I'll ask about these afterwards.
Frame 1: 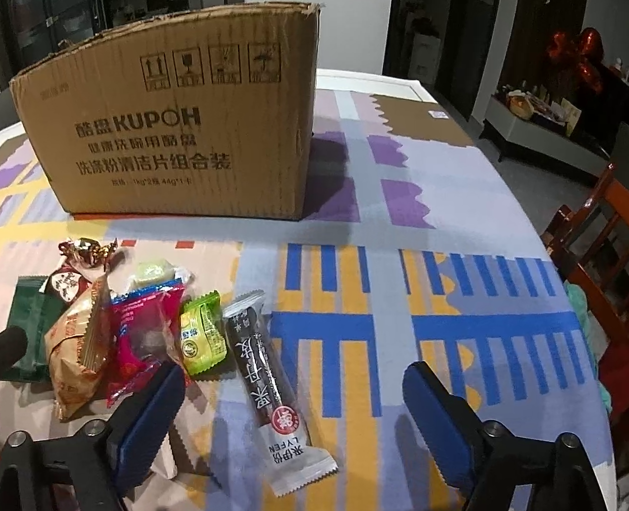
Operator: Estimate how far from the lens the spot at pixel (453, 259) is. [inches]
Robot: 8.6 in
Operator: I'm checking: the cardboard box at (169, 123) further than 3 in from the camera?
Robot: yes
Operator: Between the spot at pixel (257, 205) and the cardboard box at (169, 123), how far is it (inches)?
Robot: 3.4 in
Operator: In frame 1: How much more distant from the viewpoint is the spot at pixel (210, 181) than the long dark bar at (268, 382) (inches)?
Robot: 2.6 in
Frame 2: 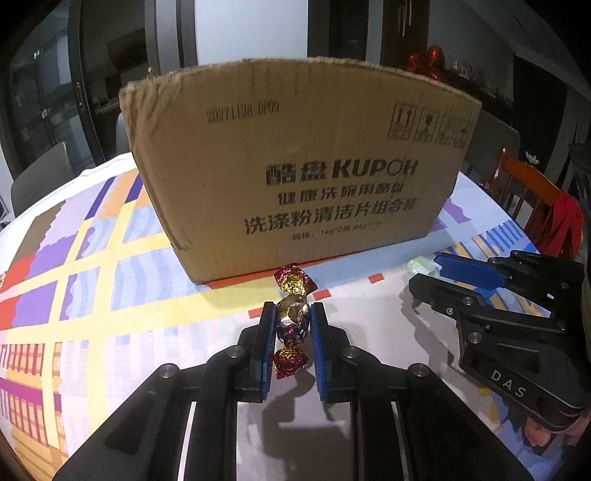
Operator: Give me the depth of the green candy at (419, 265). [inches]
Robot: 6.0 in
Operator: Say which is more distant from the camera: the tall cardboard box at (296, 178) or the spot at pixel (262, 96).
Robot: the tall cardboard box at (296, 178)
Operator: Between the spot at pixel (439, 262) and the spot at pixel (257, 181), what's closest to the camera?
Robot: the spot at pixel (257, 181)
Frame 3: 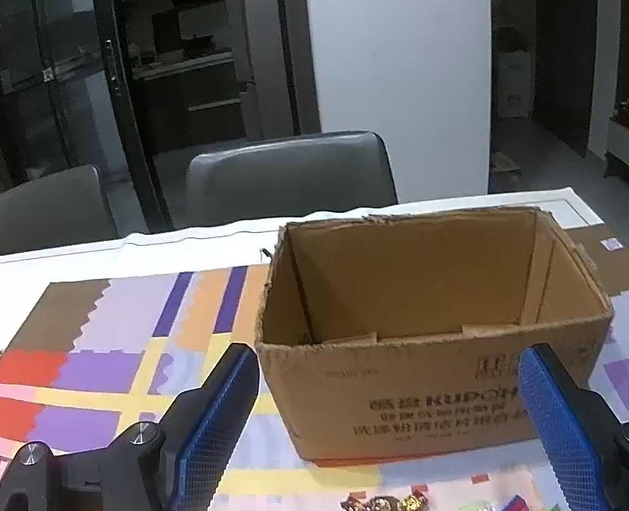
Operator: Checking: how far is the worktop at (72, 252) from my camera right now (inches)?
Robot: 29.3 in
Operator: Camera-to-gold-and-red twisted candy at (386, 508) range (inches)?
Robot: 10.6 in
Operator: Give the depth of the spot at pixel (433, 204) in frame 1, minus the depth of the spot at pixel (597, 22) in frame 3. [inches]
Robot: -63.0 in
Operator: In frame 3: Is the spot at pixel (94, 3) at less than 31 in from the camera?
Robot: no
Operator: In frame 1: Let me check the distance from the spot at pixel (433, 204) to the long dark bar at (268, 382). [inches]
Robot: 8.2 in
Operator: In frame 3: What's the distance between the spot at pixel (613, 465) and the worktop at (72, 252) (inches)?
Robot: 34.4 in
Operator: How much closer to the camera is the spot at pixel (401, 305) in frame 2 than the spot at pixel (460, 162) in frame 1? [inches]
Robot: 6.1 in
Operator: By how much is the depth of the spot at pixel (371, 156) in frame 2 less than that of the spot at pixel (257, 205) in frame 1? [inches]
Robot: 3.9 in
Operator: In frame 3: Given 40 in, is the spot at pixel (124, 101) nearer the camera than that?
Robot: no
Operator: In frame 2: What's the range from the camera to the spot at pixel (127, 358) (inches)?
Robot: 4.9 in
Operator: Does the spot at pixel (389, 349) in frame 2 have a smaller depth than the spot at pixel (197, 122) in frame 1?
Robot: yes
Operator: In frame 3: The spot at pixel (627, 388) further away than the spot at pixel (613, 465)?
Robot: yes
